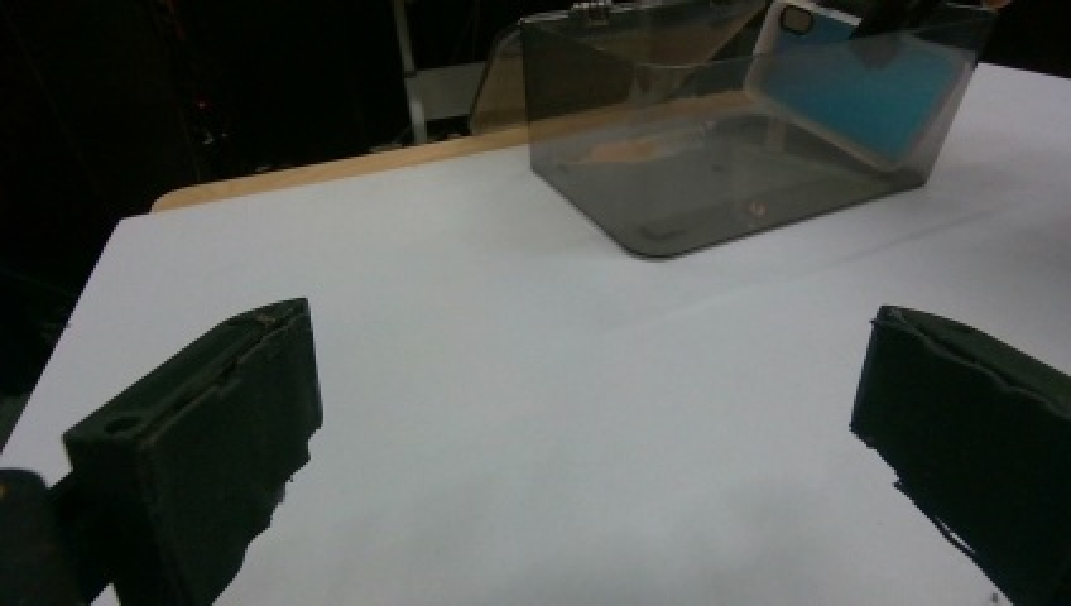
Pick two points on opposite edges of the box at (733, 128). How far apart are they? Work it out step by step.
Real span: about 25.5 cm
Edges: (529, 128), (948, 128)
Apparent span = 948 - 529 = 419 px
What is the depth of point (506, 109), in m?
0.444
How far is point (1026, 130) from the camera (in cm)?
42.0
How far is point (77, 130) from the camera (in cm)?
107.0
